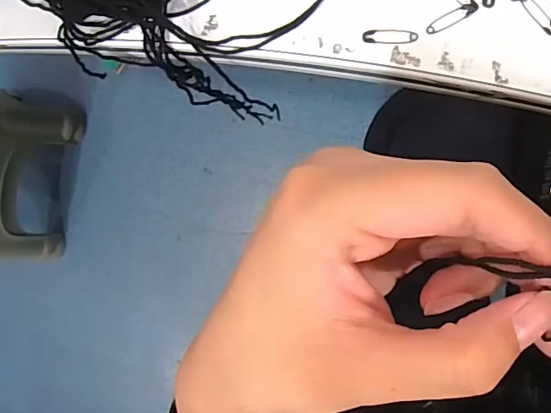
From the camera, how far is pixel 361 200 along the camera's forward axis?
0.117 metres

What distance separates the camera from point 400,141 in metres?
0.489

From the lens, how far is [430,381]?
0.385 ft

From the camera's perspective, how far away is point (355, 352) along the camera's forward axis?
12.6 centimetres

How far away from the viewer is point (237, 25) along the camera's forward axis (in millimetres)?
184

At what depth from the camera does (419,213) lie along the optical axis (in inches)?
4.56

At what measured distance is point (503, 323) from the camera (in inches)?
4.41

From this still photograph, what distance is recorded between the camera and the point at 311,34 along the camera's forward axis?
0.177 m
